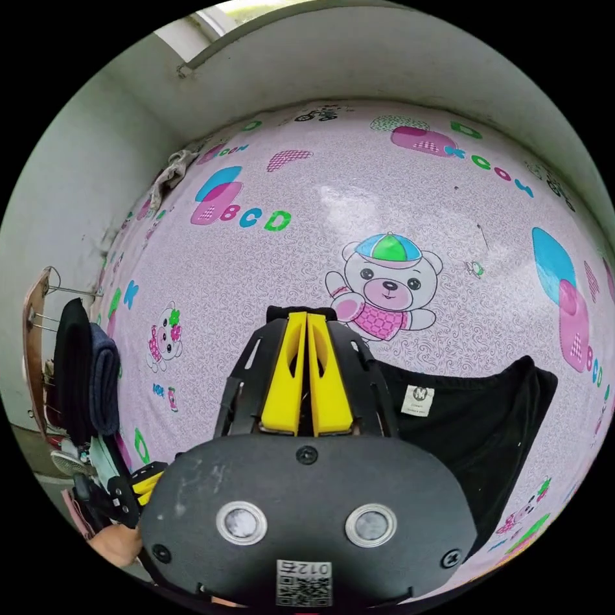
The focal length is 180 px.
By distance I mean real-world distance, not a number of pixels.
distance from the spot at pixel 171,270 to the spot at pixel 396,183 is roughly 70 cm
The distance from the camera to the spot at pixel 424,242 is 29 cm.
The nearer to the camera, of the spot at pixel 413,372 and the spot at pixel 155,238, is the spot at pixel 413,372.
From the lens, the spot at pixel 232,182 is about 54 cm away.
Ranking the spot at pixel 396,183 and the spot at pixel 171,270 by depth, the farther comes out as the spot at pixel 171,270.
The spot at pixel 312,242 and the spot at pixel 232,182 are 47 cm apart.
